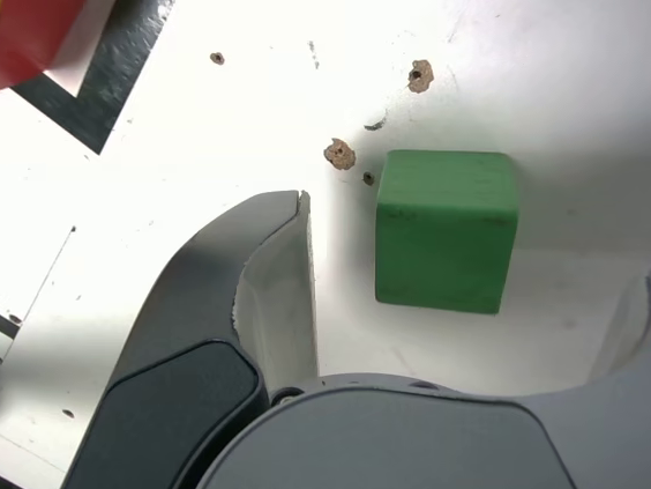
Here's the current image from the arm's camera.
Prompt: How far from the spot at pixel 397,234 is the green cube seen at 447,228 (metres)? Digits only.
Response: 0.015

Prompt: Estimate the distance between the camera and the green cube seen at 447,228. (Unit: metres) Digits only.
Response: 0.134

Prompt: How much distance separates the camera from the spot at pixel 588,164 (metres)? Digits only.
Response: 0.154

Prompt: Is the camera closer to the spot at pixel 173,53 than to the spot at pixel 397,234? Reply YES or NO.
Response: NO

